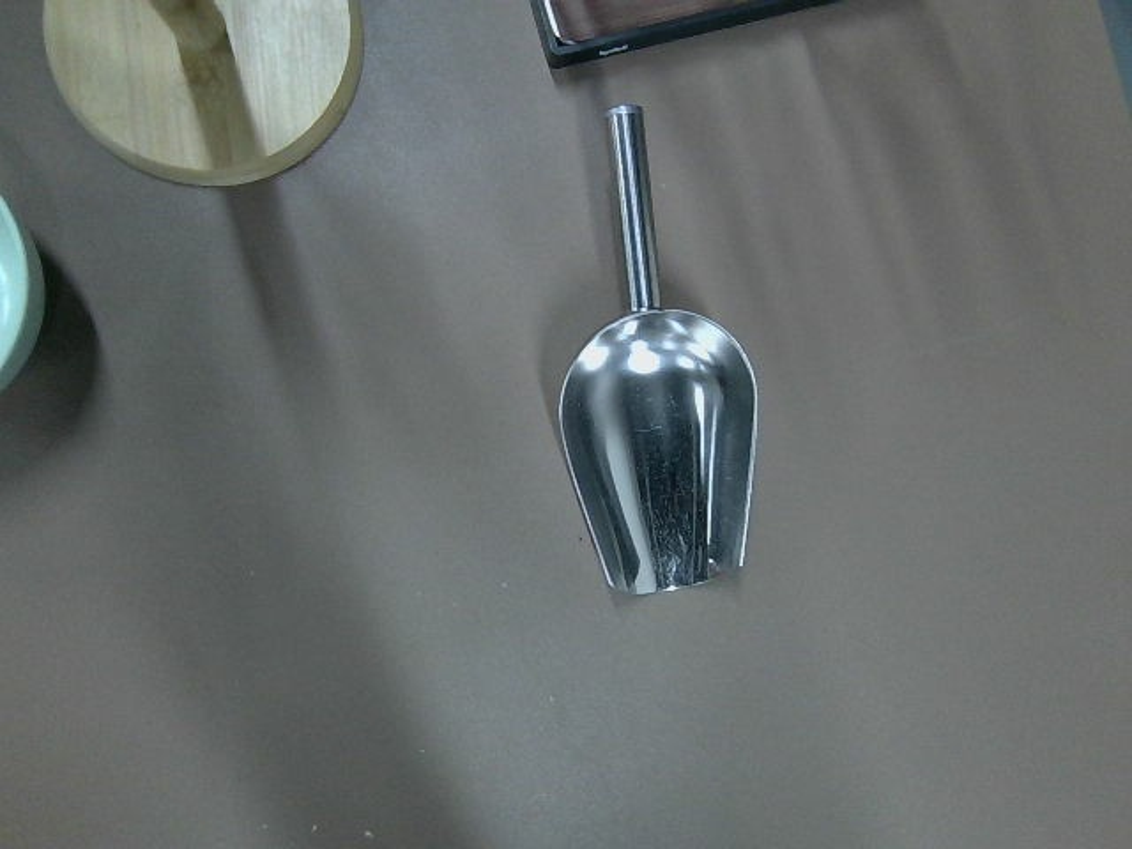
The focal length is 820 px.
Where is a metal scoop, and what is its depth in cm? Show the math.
Location: (658, 402)
Endpoints: (584, 349), (741, 349)
Size in pixels = 741 - 584 = 157 px
Actual size ~ 7.5 cm
Depth = focal length * actual size / size in pixels = 820 * 7.5 / 157 = 39.2 cm
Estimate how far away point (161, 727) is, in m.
0.40
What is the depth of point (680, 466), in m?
0.41
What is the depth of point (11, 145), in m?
0.40
